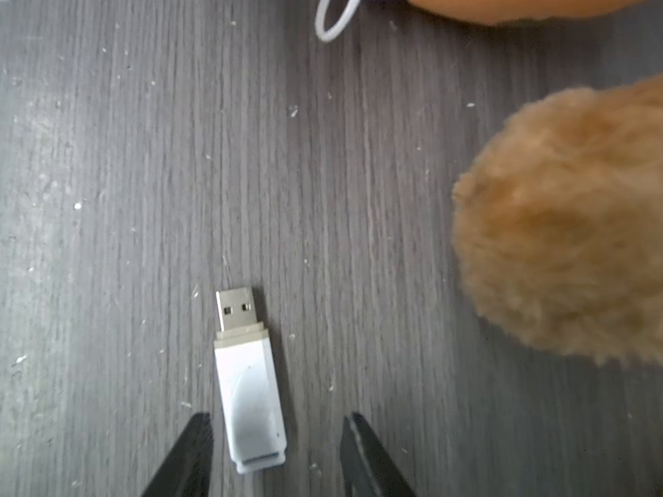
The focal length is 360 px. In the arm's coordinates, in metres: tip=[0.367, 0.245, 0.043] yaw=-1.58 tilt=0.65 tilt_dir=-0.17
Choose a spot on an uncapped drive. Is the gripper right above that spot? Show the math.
Uncapped drive: at (242, 378)
Going straight down, the gripper lands at: (279, 408)
Error right in the image ≈ -0.012 m
Error up in the image ≈ 0.009 m
Image right, in the arm's axes = (cos(yaw), sin(yaw)) = (cos(-1.58), sin(-1.58)) = (-0.009, -1.000)
Image up, in the arm's axes = (-sin(yaw), cos(yaw)) = (1.000, -0.009)
Move = error right · image right + error up · image up = -0.012 · (-0.009, -1.000) + 0.009 · (1.000, -0.009) = (0.009, 0.012) m
Goal = tip + move = (0.367, 0.245) + (0.009, 0.012) = (0.376, 0.257) m
Distance to move = √(0.009² + 0.012²) = 0.015 m
Lined up (within 0.02 m)? 0.015 < 0.02, so yes
